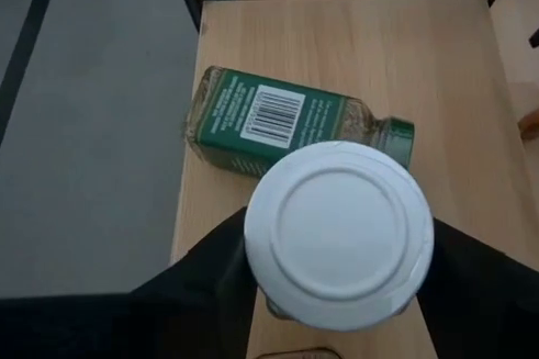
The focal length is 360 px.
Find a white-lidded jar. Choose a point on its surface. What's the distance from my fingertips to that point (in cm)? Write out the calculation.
Where the fingertips would meet: pixel (339, 226), depth ≈ 11.0 cm
White-lidded jar: pixel (339, 222), depth ≈ 8.1 cm
Ahead = object depth - fingertip depth = 8.1 - 11.0 = -2.9 cm
Right of the fingertips ≈ -0.3 cm
Down from the fingertips ≈ -0.6 cm
Total distance = √(ahead² + right² + down²) = √((-2.9)² + (-0.3)² + (-0.6)²) = 3.0 cm
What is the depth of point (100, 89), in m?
1.294
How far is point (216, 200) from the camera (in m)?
0.194
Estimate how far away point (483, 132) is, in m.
0.207
